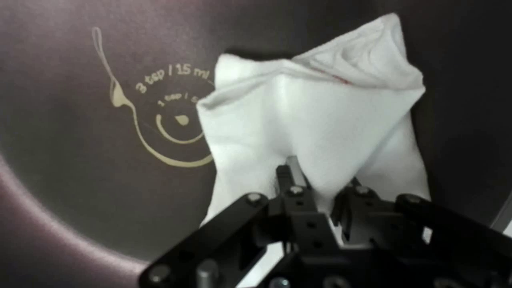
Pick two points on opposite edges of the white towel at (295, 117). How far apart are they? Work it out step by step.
Actual size ~ 10.8 cm
Opposite edges: (202, 126), (410, 108)
Size in pixels = sqrt((410 - 202)**2 + (126 - 108)**2) = 209 px
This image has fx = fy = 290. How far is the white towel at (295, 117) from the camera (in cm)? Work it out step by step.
Distance from the camera = focal length * actual size / size in pixels = 290 * 10.8 / 209 = 15.0 cm
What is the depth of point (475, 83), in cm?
12.8
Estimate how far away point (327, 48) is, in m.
0.153
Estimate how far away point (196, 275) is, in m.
0.082
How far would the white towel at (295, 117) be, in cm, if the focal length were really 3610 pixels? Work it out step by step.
Distance from the camera = focal length * actual size / size in pixels = 3610 * 10.8 / 209 = 186.5 cm
